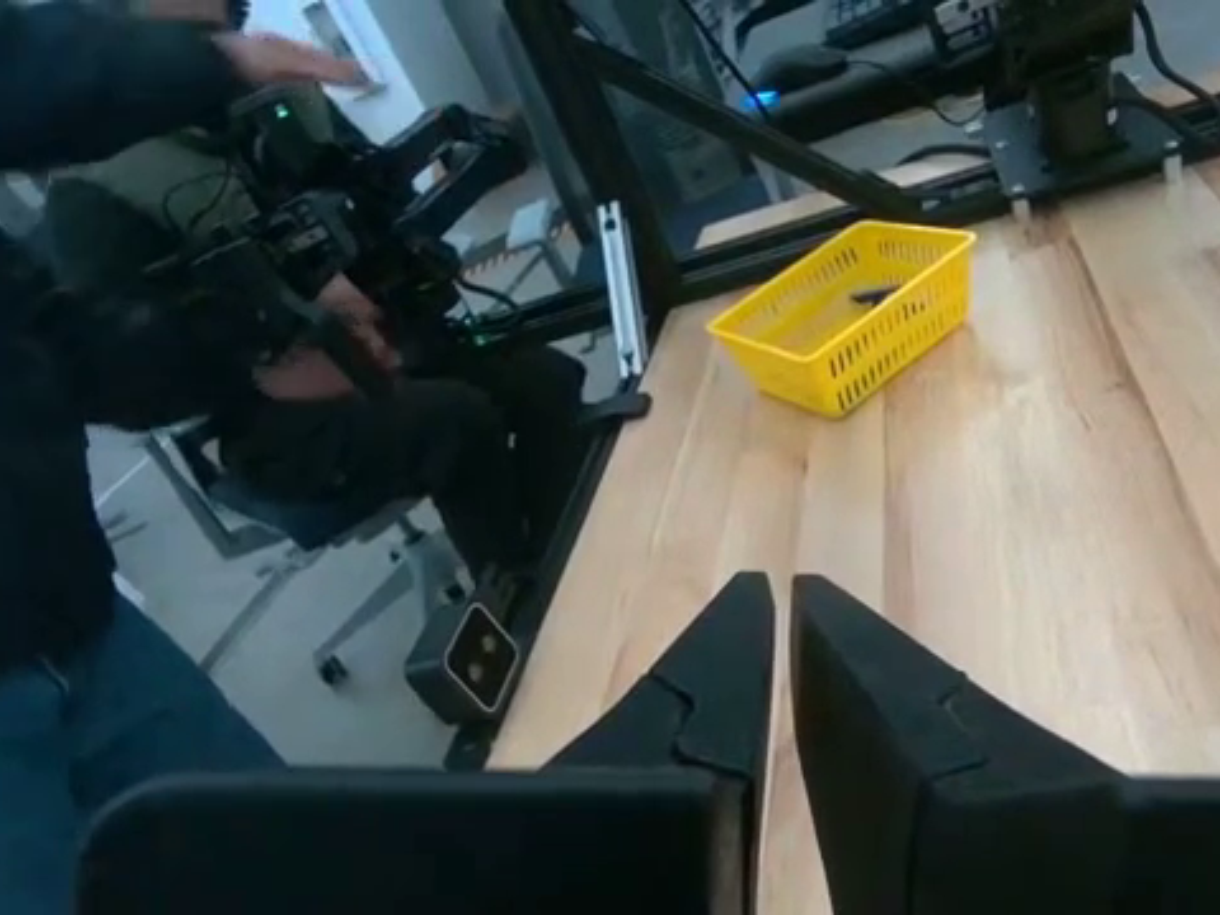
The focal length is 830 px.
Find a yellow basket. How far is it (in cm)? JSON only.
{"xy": [812, 367], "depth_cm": 47.8}
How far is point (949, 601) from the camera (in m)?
0.371
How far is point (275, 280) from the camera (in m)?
0.637
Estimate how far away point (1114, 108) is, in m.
0.611
